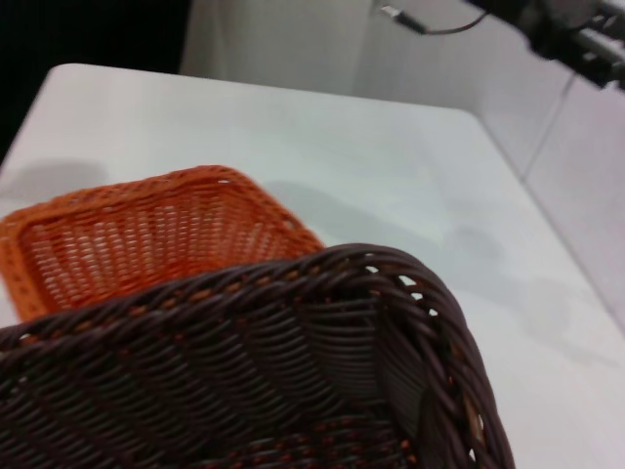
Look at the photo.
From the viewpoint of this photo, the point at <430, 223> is 71.4 centimetres away.
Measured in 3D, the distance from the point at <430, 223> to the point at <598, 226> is 18.4 centimetres.
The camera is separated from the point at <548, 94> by 76.8 centimetres.
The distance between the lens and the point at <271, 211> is 55.0 centimetres.
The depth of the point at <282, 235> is 54.5 centimetres.
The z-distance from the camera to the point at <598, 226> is 66.9 centimetres.
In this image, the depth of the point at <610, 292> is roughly 64.9 centimetres.
